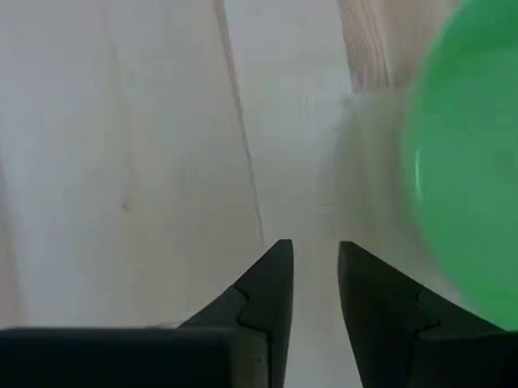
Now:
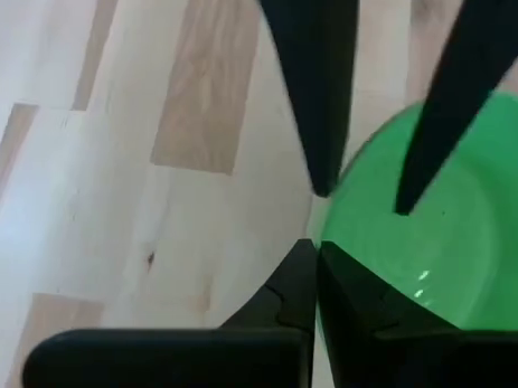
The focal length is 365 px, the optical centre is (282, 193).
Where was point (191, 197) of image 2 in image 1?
out of view
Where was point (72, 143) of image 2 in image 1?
out of view
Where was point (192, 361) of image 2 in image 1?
on the gripper
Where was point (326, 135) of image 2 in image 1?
moved
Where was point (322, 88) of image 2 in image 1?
moved
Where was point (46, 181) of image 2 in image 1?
out of view
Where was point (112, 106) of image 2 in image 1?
out of view
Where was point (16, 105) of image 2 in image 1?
out of view
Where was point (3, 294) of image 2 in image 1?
out of view
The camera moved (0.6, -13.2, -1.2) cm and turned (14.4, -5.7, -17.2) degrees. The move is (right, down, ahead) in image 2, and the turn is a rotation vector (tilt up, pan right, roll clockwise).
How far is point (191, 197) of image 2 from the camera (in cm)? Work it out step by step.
Same point in image 1: out of view, so can't triangulate
Estimated depth ≈ 18.9 cm
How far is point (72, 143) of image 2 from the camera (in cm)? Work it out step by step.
Same point in image 1: out of view, so can't triangulate
Estimated depth ≈ 19.9 cm
